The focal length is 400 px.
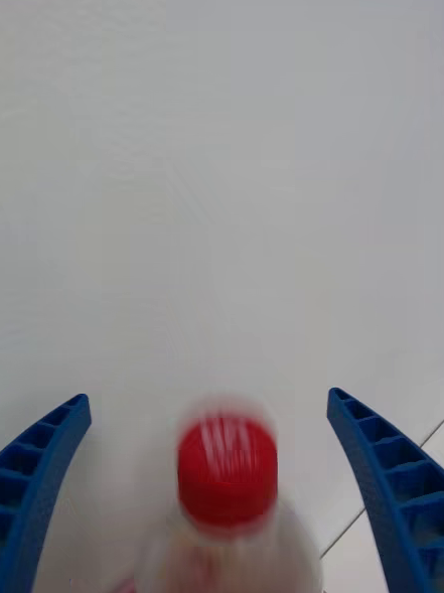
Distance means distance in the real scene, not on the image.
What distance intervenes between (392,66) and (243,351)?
0.581 feet

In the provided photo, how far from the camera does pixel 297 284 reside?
0.747 feet

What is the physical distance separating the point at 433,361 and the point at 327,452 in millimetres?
183

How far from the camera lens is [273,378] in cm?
24.5

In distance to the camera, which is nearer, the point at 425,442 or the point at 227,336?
the point at 227,336

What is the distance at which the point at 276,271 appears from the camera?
212mm

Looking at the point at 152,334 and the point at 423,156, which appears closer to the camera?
the point at 152,334

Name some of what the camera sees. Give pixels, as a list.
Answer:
- red cap [226, 470]

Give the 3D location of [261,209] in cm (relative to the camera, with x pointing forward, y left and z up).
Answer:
(18.9, -1.9, 4.1)

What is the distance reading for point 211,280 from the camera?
184mm

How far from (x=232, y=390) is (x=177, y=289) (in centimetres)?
7.9

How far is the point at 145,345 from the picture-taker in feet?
0.570

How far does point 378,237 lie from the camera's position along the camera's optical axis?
0.266 metres

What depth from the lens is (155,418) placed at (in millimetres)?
193

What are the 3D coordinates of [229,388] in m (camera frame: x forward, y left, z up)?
(0.220, -0.004, -0.051)

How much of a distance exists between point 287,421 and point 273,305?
0.099 meters

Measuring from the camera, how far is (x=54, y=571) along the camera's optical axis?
0.187m

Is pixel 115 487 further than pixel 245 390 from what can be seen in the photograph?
No
